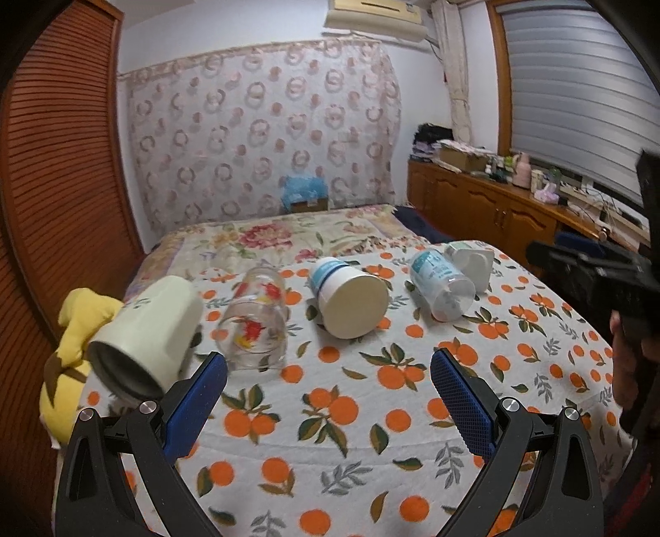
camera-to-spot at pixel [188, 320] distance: 23 centimeters
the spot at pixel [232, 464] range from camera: 15 centimeters
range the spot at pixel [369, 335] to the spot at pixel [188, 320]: 19 centimeters
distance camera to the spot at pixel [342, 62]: 151 centimeters
